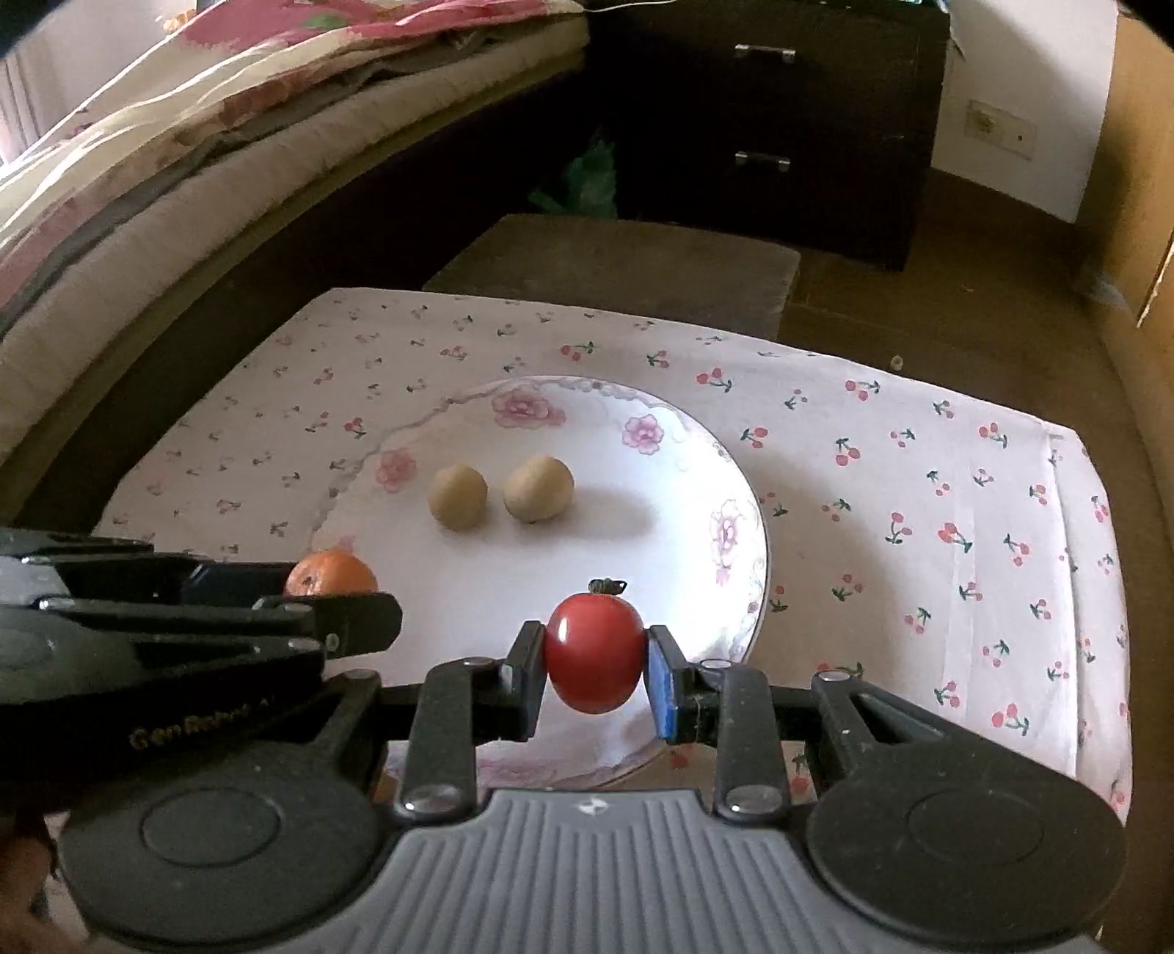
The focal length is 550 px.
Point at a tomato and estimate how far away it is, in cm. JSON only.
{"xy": [596, 647], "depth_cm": 13.1}
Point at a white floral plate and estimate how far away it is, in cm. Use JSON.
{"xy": [662, 514], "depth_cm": 22.8}
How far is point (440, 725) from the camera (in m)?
0.074
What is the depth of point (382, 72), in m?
0.394
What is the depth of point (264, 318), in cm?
37.6
